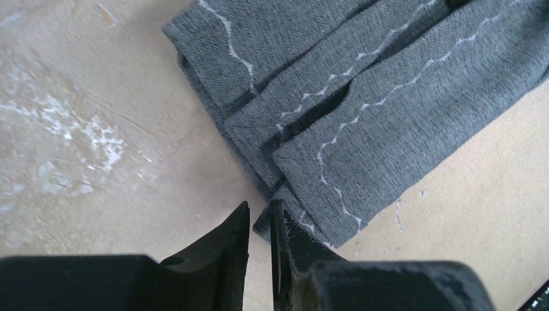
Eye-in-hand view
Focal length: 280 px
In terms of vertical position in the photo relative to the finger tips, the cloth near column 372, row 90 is further up.
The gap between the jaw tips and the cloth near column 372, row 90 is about 8.8 centimetres.
